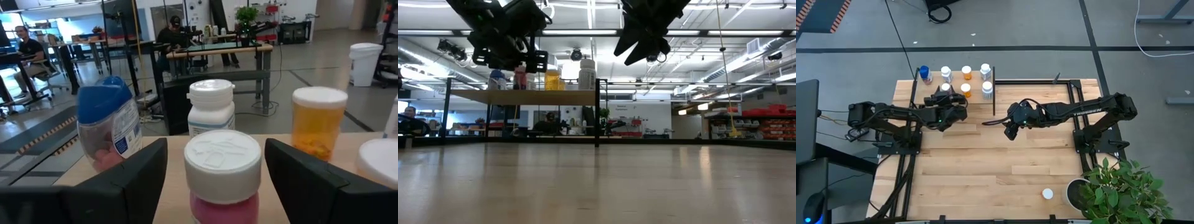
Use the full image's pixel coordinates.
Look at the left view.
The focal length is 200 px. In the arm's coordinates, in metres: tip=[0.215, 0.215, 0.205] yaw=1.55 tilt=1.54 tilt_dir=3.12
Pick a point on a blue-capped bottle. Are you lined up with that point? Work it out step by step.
Blue-capped bottle: at (109, 127)
Going straight down, the gripper lands at: (218, 149)
Gap right in the picture ≈ -0.091 m
Gap up in the picture ≈ 0.068 m
Picture right, in the arm's axes = (cos(yaw), sin(yaw)) = (cos(1.55), sin(1.55)) = (0.021, 1.000)
Picture up, in the arm's axes = (-sin(yaw), cos(yaw)) = (-1.000, 0.021)
Move = gap right × picture right + gap up × picture up = -0.091 × (0.021, 1.000) + 0.068 × (-1.000, 0.021) = (-0.070, -0.090) m
Goal = tip + move = (0.215, 0.215) + (-0.070, -0.090) = (0.145, 0.125) m
Distance to move = √((-0.070)² + (-0.090)²) = 0.114 m
Lined up (within 0.02 m)? 0.114 ≥ 0.02, so no
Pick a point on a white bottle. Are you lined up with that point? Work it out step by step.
White bottle: at (211, 106)
Going straight down, the gripper lands at: (218, 149)
Gap right in the picture ≈ 0.001 m
Gap up in the picture ≈ 0.070 m
Picture right, in the arm's axes = (cos(yaw), sin(yaw)) = (cos(1.55), sin(1.55)) = (0.021, 1.000)
Picture up, in the arm's axes = (-sin(yaw), cos(yaw)) = (-1.000, 0.021)
Move = gap right × picture right + gap up × picture up = 0.001 × (0.021, 1.000) + 0.070 × (-1.000, 0.021) = (-0.070, 0.002) m
Goal = tip + move = (0.215, 0.215) + (-0.070, 0.002) = (0.145, 0.217) m
Distance to move = √((-0.070)² + 0.002²) = 0.070 m
Lined up (within 0.02 m)? 0.070 ≥ 0.02, so no
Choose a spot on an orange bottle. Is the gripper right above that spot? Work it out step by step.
Orange bottle: at (318, 121)
Going straight down, the gripper lands at: (218, 149)
Gap right in the picture ≈ 0.097 m
Gap up in the picture ≈ 0.071 m
Picture right, in the arm's axes = (cos(yaw), sin(yaw)) = (cos(1.55), sin(1.55)) = (0.021, 1.000)
Picture up, in the arm's axes = (-sin(yaw), cos(yaw)) = (-1.000, 0.021)
Move = gap right × picture right + gap up × picture up = 0.097 × (0.021, 1.000) + 0.071 × (-1.000, 0.021) = (-0.069, 0.098) m
Goal = tip + move = (0.215, 0.215) + (-0.069, 0.098) = (0.146, 0.313) m
Distance to move = √((-0.069)² + 0.098²) = 0.120 m
Lined up (within 0.02 m)? 0.120 ≥ 0.02, so no
